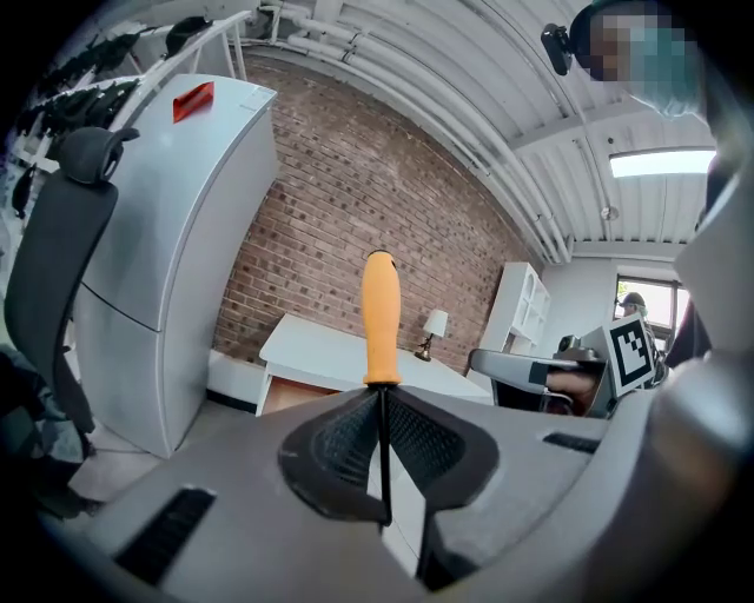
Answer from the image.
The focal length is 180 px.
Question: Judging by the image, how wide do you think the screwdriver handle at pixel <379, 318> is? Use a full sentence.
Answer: The real-world width of the screwdriver handle at pixel <379, 318> is close to 24 millimetres.

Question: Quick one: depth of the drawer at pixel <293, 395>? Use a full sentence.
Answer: The camera is separated from the drawer at pixel <293, 395> by 653 millimetres.

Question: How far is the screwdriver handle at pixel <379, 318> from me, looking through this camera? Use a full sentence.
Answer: The distance from the camera to the screwdriver handle at pixel <379, 318> is 108 millimetres.

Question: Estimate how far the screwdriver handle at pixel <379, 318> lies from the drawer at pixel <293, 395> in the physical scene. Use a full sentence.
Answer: In the real scene, the drawer at pixel <293, 395> and the screwdriver handle at pixel <379, 318> are separated by 757 millimetres, point to point.

